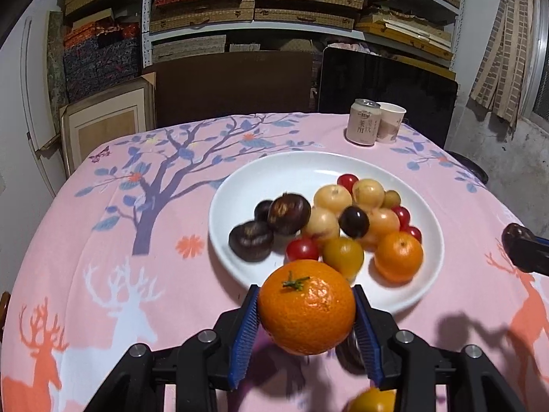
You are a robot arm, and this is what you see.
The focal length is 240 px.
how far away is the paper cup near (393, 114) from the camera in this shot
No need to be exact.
Roughly 43 cm.
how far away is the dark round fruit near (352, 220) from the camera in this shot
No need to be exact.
Roughly 22 cm.
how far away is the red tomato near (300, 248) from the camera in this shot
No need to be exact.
Roughly 21 cm.
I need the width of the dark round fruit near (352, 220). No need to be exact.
About 3 cm across.
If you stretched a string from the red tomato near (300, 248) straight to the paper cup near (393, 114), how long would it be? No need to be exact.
Approximately 40 cm.
